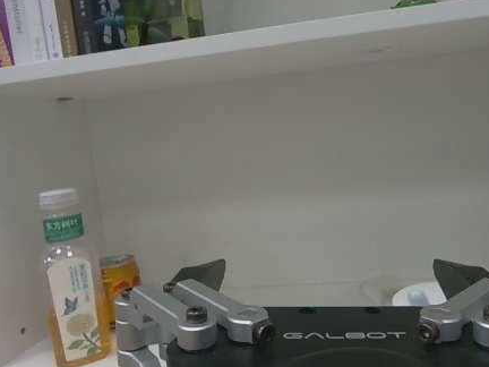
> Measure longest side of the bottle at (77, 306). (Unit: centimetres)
20.3
